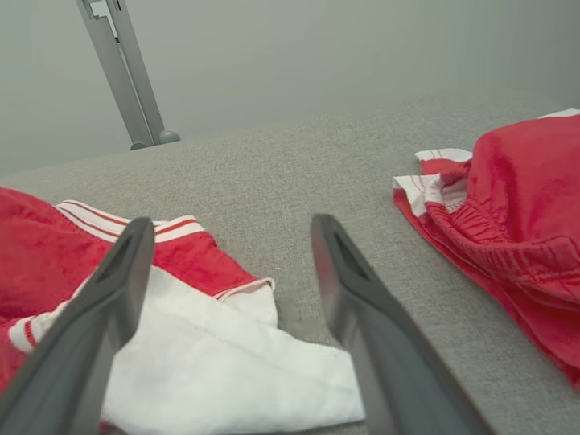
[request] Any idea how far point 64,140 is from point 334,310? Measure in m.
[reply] 0.778
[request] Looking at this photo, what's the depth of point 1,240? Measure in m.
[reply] 0.167
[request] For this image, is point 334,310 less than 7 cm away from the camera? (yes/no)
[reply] No
